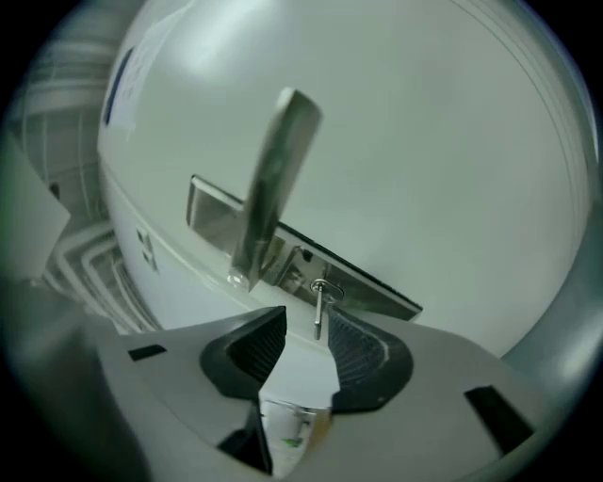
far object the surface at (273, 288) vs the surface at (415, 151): the surface at (273, 288)
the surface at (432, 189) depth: 9.7 centimeters
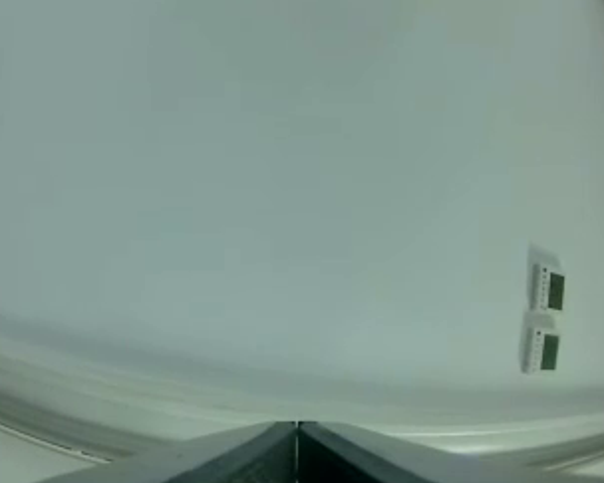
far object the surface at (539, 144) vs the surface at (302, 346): the surface at (539, 144)
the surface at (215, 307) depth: 36.2 centimeters
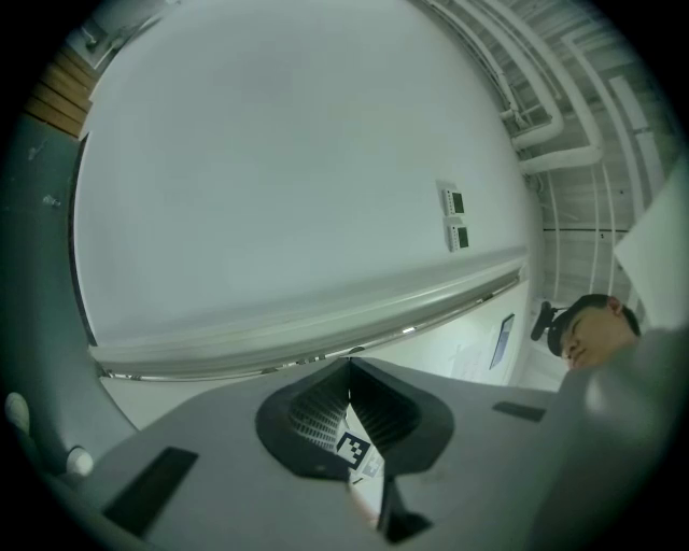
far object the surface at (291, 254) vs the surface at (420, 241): the surface at (420, 241)
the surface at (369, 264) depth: 39.2 centimeters
